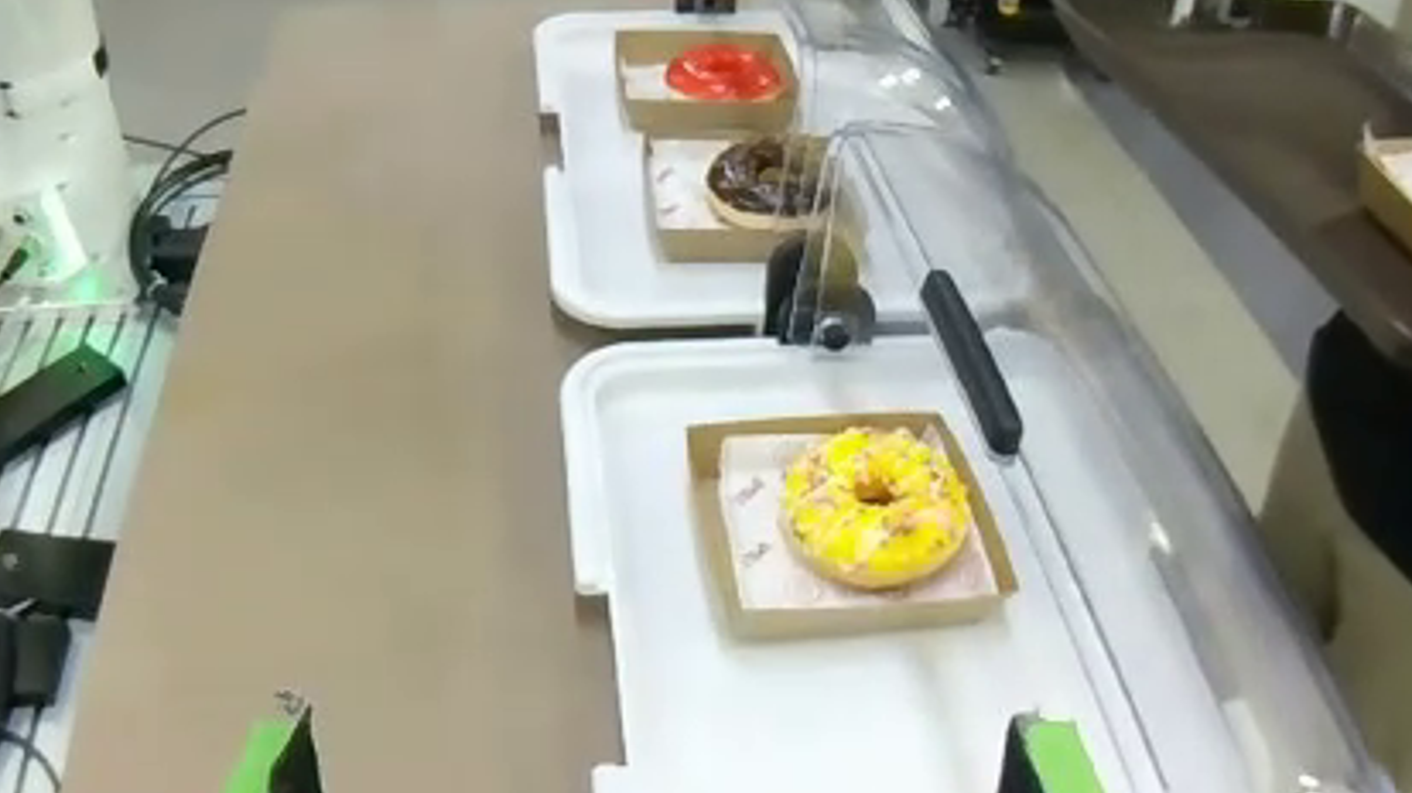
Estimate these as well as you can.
1. Would a ruler show the yellow donut as wider than 200 millimetres?
nope
2. From the cardboard box at (750,552), how far is the yellow donut at (880,517), in millimetres? Just the number.
68
